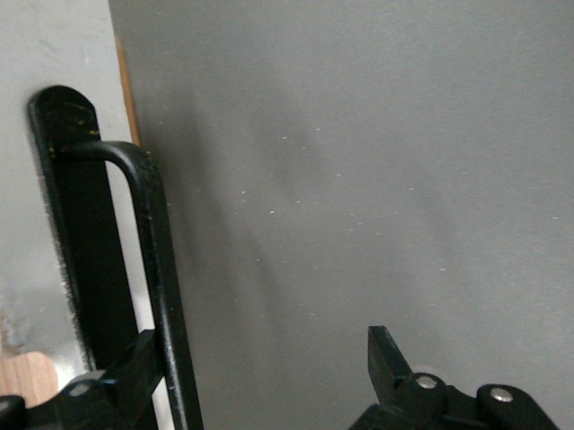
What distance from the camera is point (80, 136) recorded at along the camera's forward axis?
0.151 metres

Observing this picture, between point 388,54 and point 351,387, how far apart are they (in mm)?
273

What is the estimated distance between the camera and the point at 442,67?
234 millimetres

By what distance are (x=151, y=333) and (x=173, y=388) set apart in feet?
0.078

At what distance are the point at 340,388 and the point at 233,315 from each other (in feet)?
0.379

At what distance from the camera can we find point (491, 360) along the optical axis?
272 mm

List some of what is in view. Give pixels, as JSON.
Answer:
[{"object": "black wire handle", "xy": [166, 296]}]

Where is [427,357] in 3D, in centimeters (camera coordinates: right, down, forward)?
(11.3, 11.4, 28.3)

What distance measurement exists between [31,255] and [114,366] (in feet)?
0.180

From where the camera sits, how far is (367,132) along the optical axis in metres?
0.255

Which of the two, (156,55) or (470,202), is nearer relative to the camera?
(470,202)

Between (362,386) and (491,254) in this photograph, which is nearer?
(491,254)

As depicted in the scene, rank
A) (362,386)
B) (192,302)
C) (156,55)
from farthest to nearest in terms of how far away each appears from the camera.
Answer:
(192,302)
(362,386)
(156,55)

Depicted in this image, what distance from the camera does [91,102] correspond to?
0.157m

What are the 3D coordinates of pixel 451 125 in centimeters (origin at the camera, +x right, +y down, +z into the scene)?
(11.3, -6.5, 24.1)

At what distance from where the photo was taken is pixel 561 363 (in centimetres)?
25.9

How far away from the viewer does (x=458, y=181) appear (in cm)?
24.8

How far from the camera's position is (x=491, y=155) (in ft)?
0.786
